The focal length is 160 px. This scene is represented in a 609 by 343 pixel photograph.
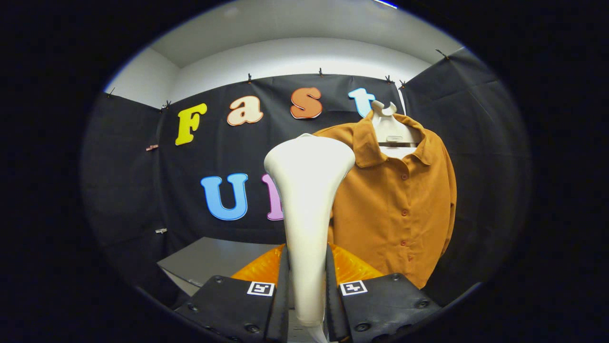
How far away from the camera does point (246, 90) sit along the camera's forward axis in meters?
0.86

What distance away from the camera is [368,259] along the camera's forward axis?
315 mm

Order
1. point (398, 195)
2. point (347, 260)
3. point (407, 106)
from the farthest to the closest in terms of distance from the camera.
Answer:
point (407, 106), point (398, 195), point (347, 260)

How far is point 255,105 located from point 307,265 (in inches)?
40.88

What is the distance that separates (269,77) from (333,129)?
0.91 m

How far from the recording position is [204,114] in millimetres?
834

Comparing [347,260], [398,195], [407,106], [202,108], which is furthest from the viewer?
[407,106]

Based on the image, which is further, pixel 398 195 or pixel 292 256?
pixel 398 195

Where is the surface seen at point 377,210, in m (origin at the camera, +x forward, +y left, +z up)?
(0.326, -0.160, -0.086)

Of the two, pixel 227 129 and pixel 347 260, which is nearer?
pixel 347 260

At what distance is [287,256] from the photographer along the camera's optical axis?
113 mm

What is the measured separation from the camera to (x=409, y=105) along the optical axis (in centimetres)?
98.8

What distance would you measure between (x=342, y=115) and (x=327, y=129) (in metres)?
0.67

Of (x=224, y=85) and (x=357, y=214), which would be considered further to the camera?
(x=224, y=85)

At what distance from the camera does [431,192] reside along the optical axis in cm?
32.2

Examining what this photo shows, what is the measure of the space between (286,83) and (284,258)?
1134mm

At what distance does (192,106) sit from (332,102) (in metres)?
1.04

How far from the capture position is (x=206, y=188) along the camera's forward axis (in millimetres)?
858

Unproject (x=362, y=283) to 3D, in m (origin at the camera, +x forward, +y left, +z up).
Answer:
(0.062, -0.030, -0.066)

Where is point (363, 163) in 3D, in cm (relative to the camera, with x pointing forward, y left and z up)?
(33.5, -12.6, 3.8)

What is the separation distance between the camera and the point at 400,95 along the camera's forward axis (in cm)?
103.0

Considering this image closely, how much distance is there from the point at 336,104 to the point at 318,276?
3.488 feet

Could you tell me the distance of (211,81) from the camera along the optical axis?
0.84 metres
